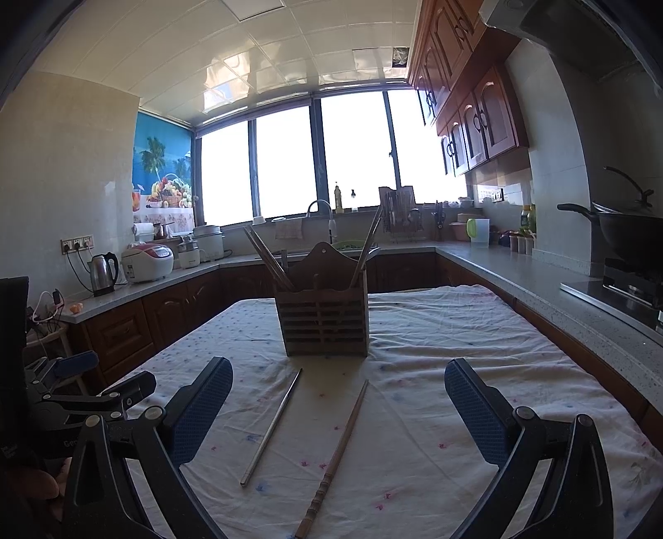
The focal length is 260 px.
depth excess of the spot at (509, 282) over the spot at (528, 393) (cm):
29.8
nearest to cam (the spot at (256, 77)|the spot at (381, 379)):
spot at (381, 379)
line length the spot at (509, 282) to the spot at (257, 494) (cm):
64.8
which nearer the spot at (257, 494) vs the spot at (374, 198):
spot at (257, 494)
